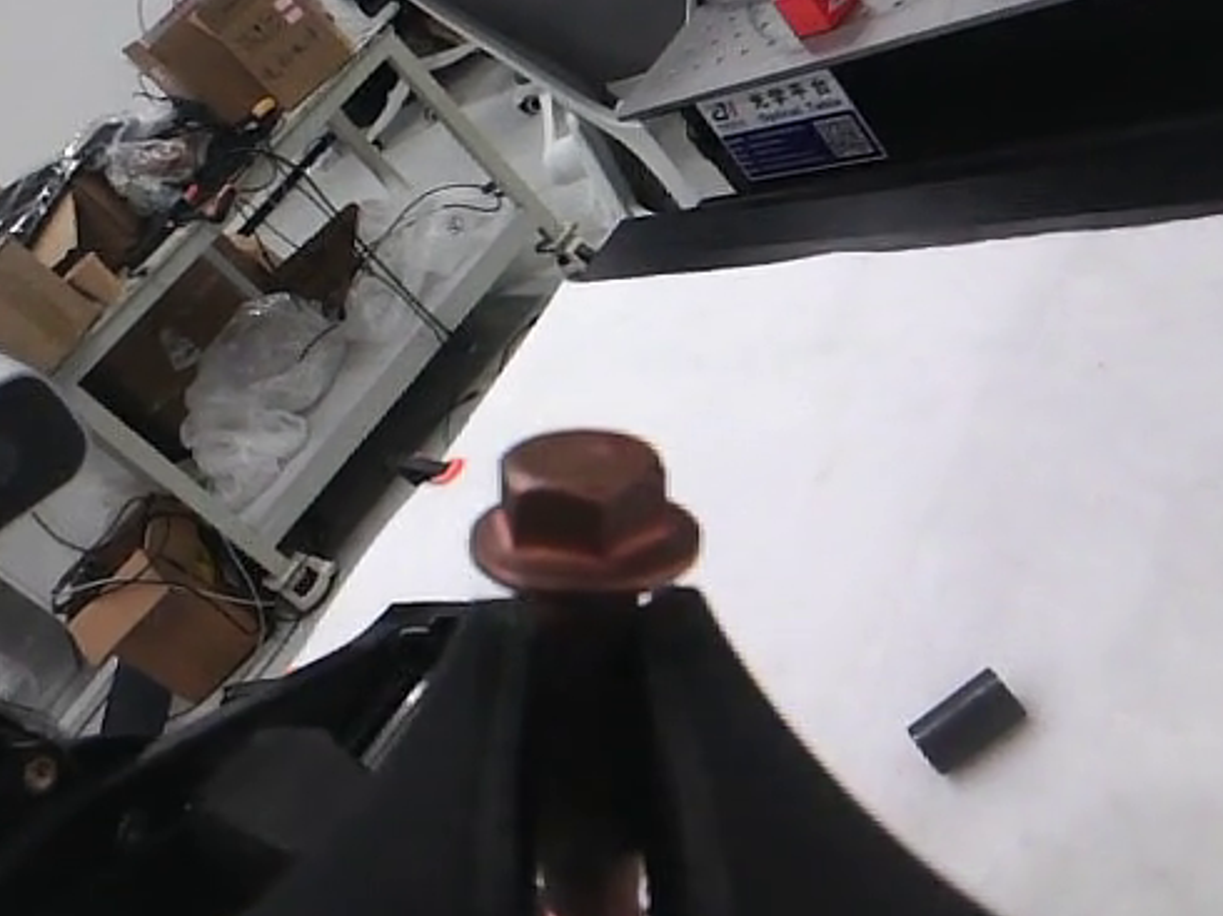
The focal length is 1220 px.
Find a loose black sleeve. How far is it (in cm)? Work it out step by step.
Location: (967, 717)
Edges: (924, 758), (1011, 691)
Size in pixels = sqrt((1011 - 924)^2 + (758 - 691)^2) = 110 px
Real size: about 3.5 cm
Distance from the camera = focal length * real size / size in pixels = 1220 * 3.5 / 110 = 38.8 cm
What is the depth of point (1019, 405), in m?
0.49
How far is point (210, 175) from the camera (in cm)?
247.0
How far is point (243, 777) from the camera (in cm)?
21.6
